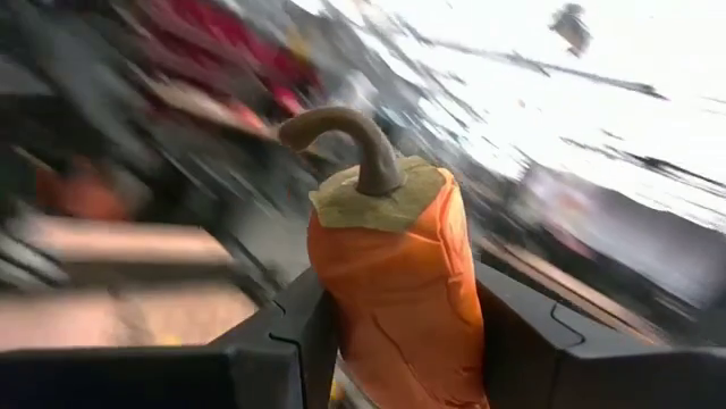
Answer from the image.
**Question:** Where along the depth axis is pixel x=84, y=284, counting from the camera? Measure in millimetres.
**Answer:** Pixel x=84, y=284 sits about 495 mm away.

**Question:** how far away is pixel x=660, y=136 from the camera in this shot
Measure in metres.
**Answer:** It's about 2.714 m away.

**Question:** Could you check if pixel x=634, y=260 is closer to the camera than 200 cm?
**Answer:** nope

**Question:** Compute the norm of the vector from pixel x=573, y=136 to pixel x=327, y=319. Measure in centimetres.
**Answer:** Roughly 348.8 cm in a straight line.

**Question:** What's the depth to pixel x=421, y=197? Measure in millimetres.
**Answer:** Maybe 74 mm.

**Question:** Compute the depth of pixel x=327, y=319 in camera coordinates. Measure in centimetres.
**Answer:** Depth: 7.8 cm.

